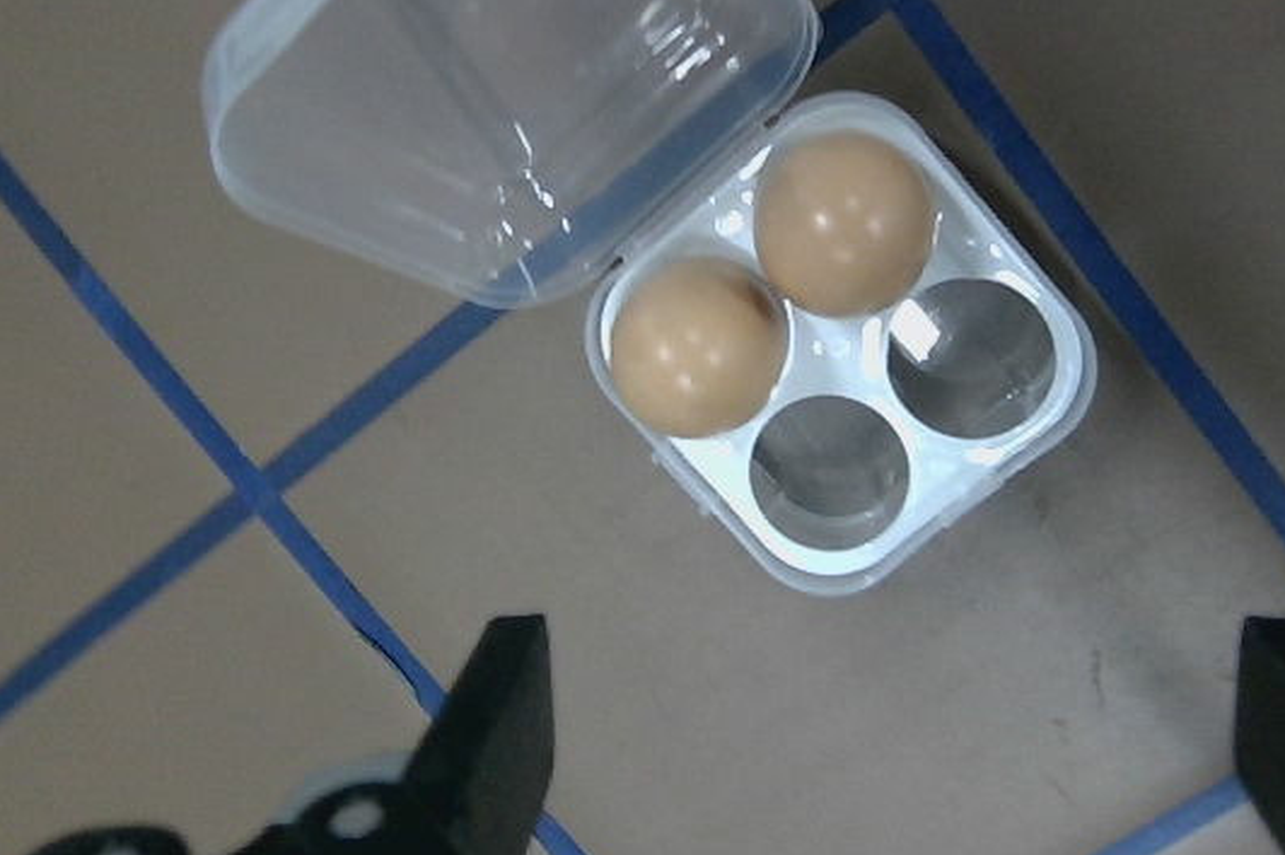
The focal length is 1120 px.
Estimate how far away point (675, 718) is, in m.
0.332
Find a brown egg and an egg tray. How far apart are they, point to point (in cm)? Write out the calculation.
Brown egg: at (701, 332), depth: about 24.9 cm
Egg tray: at (904, 409), depth: about 27.7 cm
Gap in the image plane: about 5.2 cm
Depth gap = 27.7 - 24.9 = 2.8 cm
Straight-line distance = sqrt(gap in the image plane^2 + depth gap^2) = sqrt(5.2^2 + 2.8^2) = 5.9 cm
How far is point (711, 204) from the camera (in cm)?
26.6
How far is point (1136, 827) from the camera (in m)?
0.323
